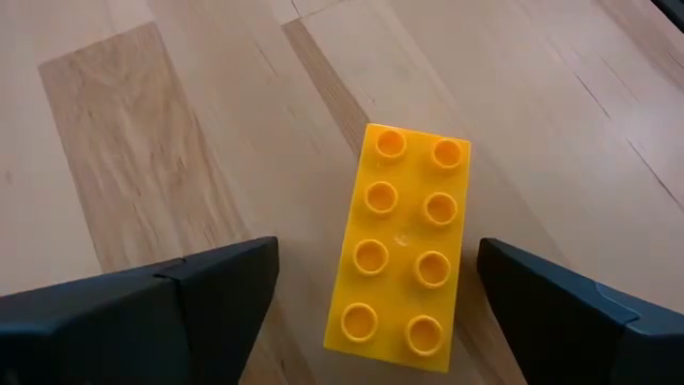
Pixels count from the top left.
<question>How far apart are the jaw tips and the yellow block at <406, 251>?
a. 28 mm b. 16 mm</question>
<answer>a</answer>
